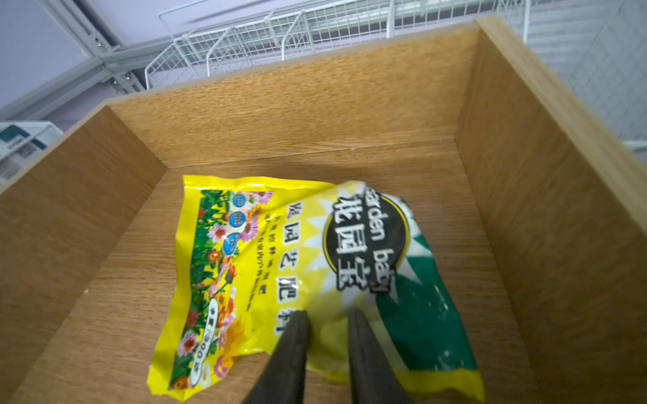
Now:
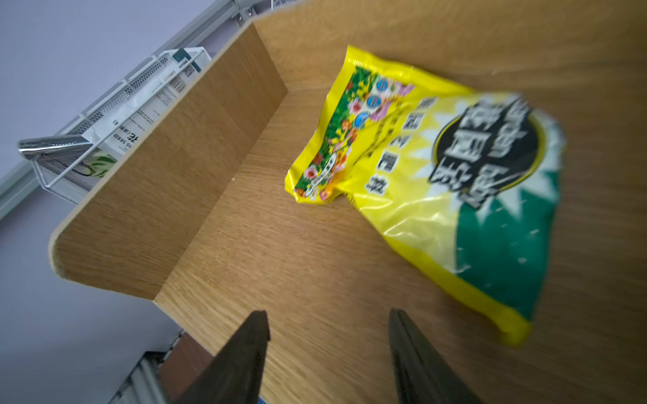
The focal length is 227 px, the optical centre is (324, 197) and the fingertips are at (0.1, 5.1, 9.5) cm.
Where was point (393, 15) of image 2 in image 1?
[257, 106]
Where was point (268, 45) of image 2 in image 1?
[132, 126]
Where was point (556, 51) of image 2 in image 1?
[389, 134]
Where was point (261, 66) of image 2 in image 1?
[124, 149]
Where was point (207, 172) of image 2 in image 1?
[35, 296]
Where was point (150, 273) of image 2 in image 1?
out of view
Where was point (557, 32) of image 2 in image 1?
[385, 122]
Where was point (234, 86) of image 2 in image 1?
[81, 177]
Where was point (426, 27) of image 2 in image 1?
[289, 116]
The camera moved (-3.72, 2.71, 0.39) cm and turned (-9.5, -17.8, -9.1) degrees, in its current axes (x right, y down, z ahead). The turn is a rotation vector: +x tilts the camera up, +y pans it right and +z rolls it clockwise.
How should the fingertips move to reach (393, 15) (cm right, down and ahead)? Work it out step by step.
Same point in image 1: (257, 106)
Lens distortion: small
Corrected for the turn = (257, 106) rotated by (9.5, 17.8, 9.1) degrees = (346, 58)
Parallax in x = 346 - 393 = -47 px
Pixels from centre = 346 - 324 = 22 px
Depth = (focal length × move right - pixels from centre × move ahead) / parallax = (227 × (-3.72) - 22 × 0.39) / (-47) = (-844.44 - 8.58) / (-47) = -853.02 / (-47) = 18.1 cm
Right of the camera ≈ 5.5 cm
Down from the camera ≈ -13.5 cm
Offset = (right, down, depth) - fingertips = (5.5, -13.5, 18.1) - (0.1, 5.1, 9.5) = (5.4, -18.6, 8.6) cm
Between the fingers? no
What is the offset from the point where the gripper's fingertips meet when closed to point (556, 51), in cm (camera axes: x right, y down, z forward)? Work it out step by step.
Same point in image 1: (389, 134)
Lens distortion: small
Corrected for the turn = (389, 134) rotated by (9.5, 17.8, 9.1) degrees = (499, 96)
Parallax in x = 499 - 556 = -57 px
Pixels from centre = 499 - 324 = 175 px
Depth = (focal length × move right - pixels from centre × move ahead) / parallax = (227 × (-3.72) - 175 × 0.39) / (-57) = (-844.44 - 68.25) / (-57) = -912.69 / (-57) = 16.0 cm
Right of the camera ≈ 16.5 cm
Down from the camera ≈ -9.6 cm
Offset = (right, down, depth) - fingertips = (16.5, -9.6, 16.0) - (0.1, 5.1, 9.5) = (16.4, -14.7, 6.5) cm
Between the fingers? no
